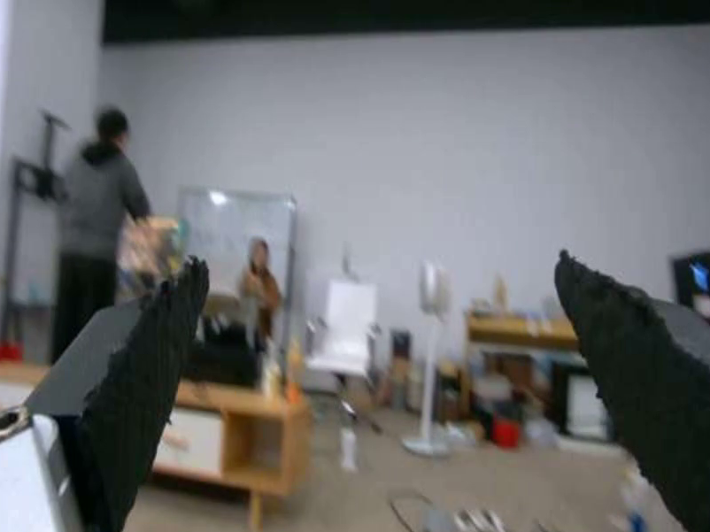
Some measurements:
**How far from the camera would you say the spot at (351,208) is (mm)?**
Approximately 4990 millimetres.

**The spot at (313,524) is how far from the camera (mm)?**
Approximately 1874 millimetres.

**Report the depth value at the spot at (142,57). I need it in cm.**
Approximately 540.0 centimetres.

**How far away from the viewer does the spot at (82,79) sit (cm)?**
Approximately 449.6 centimetres.

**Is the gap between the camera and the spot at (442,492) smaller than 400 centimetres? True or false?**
True.

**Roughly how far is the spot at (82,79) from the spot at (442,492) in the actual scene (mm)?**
Approximately 4639 millimetres.

